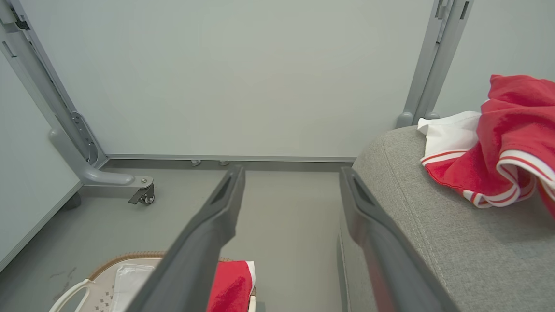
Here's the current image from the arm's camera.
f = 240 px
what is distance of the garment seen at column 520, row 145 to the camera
Approximately 17.7 cm.
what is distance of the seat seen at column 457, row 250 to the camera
Approximately 20.8 cm.
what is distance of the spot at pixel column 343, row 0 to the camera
Approximately 49.4 cm.
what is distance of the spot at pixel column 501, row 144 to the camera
Approximately 21.3 cm.
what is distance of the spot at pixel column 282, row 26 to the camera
Approximately 53.5 cm.
